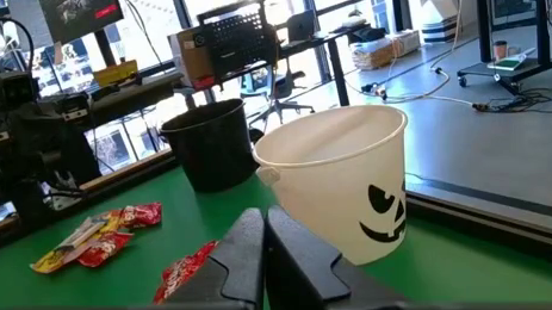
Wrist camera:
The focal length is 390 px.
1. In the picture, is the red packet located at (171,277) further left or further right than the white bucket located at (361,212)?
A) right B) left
B)
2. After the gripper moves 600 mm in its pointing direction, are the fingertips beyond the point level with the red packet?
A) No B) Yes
B)
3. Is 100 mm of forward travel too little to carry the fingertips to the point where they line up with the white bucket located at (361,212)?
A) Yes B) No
A)
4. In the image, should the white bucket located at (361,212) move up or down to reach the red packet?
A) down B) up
A)
